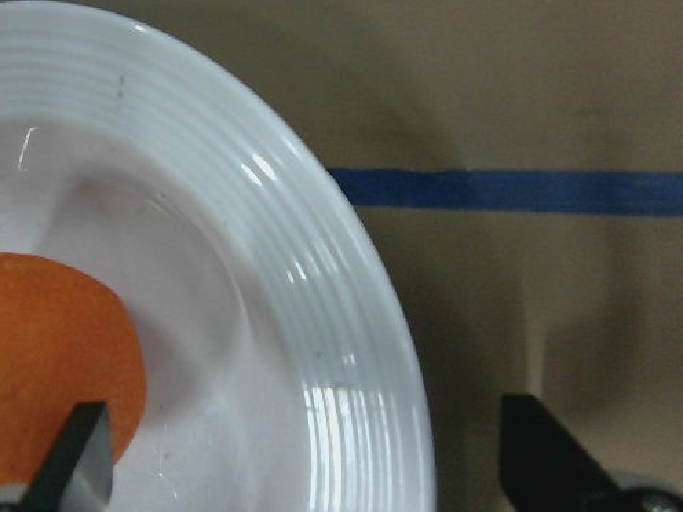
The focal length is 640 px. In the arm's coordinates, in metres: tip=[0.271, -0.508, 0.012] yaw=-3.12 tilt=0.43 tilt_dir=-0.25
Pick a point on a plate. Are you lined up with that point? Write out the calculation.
Plate: at (55, 130)
Spot straight below the gripper: (300, 412)
Gap right in the picture ≈ -0.063 m
Gap up in the picture ≈ 0.072 m
Picture right, in the arm's axes = (cos(yaw), sin(yaw)) = (cos(-3.12), sin(-3.12)) = (-1.000, -0.022)
Picture up, in the arm's axes = (-sin(yaw), cos(yaw)) = (0.022, -1.000)
Move = gap right * picture right + gap up * picture up = -0.063 * (-1.000, -0.022) + 0.072 * (0.022, -1.000) = (0.065, -0.071) m
Target = tip + move = (0.271, -0.508) + (0.065, -0.071) = (0.336, -0.579) m
Distance to move = sqrt(0.065^2 + (-0.071)^2) = 0.096 m
Lined up (within 0.02 m)? 0.096 >= 0.02, so no
